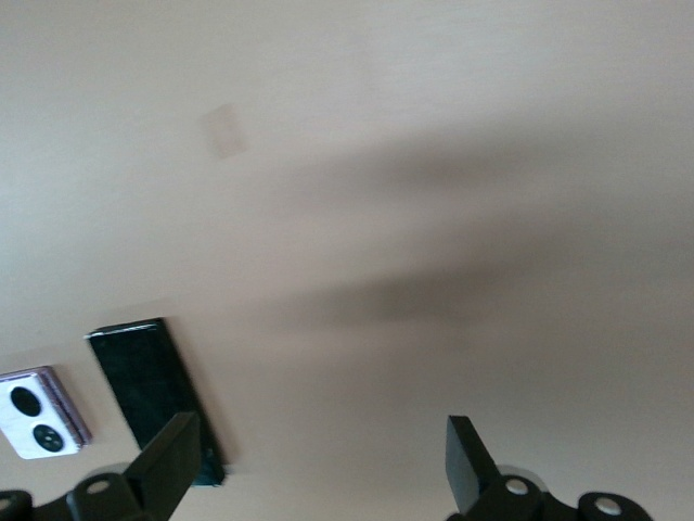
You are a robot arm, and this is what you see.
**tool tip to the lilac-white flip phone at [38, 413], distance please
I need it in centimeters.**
34.3 cm.

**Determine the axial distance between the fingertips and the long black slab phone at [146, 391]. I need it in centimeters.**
17.2 cm.

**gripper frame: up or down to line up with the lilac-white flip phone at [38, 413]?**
Down.

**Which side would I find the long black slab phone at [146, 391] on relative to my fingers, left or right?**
Left.

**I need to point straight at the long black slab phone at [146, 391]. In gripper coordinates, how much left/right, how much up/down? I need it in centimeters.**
Left: 15.6 cm, then down: 5.6 cm.

